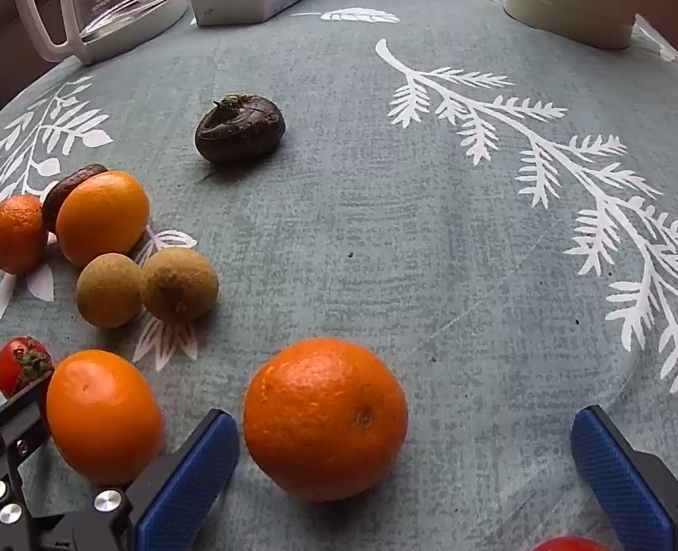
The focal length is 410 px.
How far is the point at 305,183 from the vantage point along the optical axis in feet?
0.567

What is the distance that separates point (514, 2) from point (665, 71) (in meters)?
0.145

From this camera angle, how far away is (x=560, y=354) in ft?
0.366

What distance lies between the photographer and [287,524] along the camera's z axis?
0.311 feet

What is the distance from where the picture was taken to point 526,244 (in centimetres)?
13.7

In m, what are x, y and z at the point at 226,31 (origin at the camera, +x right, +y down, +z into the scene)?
(-0.111, -0.222, 0.319)

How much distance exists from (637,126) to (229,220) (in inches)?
8.78

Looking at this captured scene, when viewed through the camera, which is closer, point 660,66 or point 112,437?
point 112,437

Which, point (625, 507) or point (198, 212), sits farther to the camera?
point (198, 212)

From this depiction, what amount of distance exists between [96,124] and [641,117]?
366mm

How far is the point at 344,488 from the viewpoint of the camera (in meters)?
0.084

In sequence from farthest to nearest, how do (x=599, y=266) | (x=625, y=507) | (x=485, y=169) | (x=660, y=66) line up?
(x=660, y=66) > (x=485, y=169) > (x=599, y=266) > (x=625, y=507)

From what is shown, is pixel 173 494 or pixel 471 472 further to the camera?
pixel 471 472

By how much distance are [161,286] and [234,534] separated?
0.078 meters

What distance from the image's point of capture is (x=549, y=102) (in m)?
0.193

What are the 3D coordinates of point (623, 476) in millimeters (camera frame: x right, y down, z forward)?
(61, 45, 66)

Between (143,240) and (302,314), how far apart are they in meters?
0.088

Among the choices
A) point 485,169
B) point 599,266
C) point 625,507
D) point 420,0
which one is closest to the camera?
point 625,507

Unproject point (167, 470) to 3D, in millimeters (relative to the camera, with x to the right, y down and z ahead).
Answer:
(-42, 44, 82)

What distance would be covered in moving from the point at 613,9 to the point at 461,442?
0.356 m

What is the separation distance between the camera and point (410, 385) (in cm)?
11.5

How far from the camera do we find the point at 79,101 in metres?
0.289

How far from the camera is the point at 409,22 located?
0.271 metres
